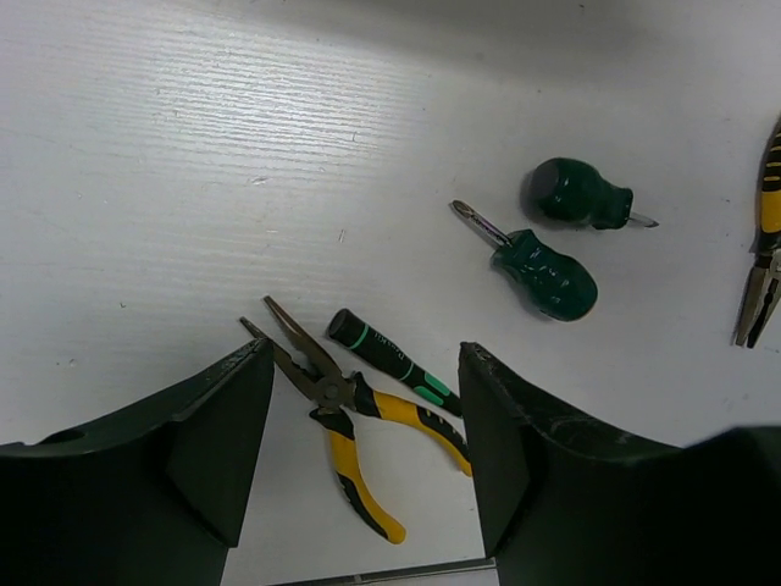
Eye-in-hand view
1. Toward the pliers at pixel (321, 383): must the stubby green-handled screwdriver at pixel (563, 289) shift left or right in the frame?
left
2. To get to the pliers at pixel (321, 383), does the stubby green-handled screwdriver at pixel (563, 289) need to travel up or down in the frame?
down
